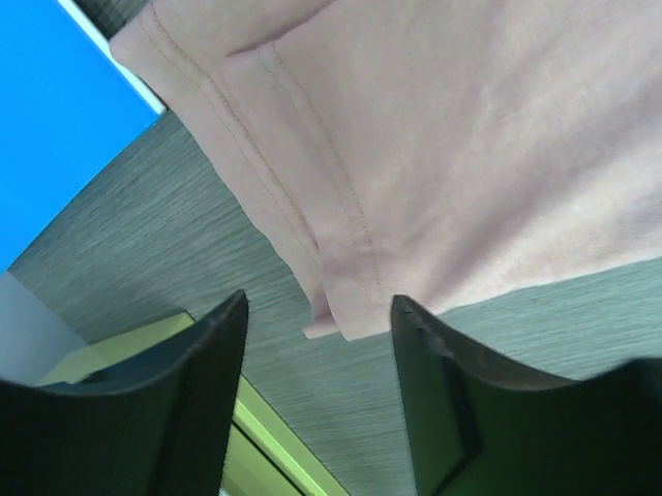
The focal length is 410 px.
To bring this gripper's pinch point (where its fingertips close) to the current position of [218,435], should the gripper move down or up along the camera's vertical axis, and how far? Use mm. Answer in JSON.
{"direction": "down", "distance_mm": 30}

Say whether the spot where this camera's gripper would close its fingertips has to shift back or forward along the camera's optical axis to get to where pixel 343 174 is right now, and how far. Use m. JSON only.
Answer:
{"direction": "forward", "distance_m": 0.024}

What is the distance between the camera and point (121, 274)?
9.97 inches

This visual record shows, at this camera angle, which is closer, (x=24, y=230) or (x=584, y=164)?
(x=584, y=164)

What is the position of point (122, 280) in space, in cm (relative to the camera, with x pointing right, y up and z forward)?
(-13.3, -1.9, 25.6)

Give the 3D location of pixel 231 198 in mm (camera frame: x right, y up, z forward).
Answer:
(-49, 25, 197)

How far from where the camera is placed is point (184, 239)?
0.725 ft

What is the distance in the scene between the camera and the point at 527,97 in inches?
5.43

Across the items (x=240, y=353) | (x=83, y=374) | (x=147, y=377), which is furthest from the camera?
(x=83, y=374)

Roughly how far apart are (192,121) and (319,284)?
0.323ft

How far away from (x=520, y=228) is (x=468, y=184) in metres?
0.03

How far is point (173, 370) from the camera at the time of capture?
0.08 meters

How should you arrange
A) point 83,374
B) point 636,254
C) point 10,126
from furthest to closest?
point 83,374
point 10,126
point 636,254

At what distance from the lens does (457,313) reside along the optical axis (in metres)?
0.20

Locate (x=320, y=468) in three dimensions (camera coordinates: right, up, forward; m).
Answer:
(-0.009, -0.169, 0.312)

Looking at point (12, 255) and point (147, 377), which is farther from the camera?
point (12, 255)

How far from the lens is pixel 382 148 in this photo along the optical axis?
16.2 centimetres

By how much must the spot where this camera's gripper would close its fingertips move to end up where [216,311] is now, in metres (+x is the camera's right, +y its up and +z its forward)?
(-0.032, 0.000, -0.026)

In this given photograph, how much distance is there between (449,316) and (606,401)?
16.1cm

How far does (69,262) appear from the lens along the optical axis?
0.26 metres

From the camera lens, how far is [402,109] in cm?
15.1

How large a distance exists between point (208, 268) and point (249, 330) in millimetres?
48

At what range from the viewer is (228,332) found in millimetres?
116

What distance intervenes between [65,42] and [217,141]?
0.217 ft

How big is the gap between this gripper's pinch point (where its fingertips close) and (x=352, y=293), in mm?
62

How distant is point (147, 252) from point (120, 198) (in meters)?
0.04

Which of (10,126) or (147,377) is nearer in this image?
(147,377)
